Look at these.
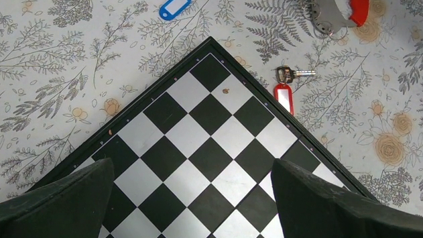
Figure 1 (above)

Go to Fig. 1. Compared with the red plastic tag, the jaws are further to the left in the image.
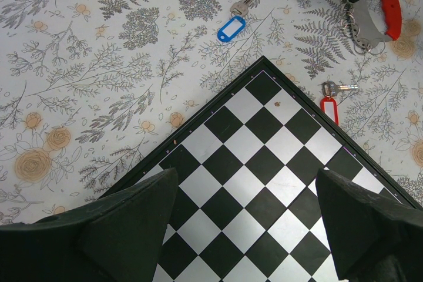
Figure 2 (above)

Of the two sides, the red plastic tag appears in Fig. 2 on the right.
